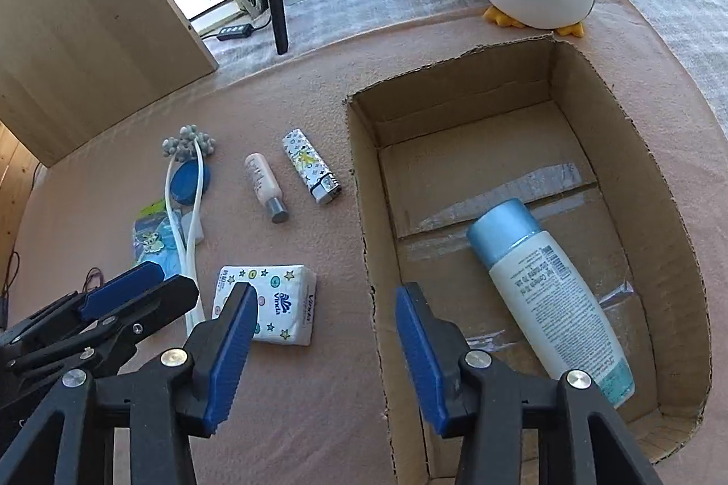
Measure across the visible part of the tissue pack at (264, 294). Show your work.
Actual size ≈ 5.4 cm
Edges: (261, 342), (266, 265)
Size in pixels = sqrt((266 - 261)^2 + (342 - 265)^2) = 77 px
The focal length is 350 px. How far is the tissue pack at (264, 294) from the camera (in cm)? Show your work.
Depth = focal length * actual size / size in pixels = 350 * 5.4 / 77 = 24.5 cm
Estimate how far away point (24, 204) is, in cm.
63.3
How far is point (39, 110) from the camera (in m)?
0.509
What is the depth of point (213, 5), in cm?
52.4
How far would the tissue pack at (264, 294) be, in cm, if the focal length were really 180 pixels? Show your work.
Depth = focal length * actual size / size in pixels = 180 * 5.4 / 77 = 12.6 cm
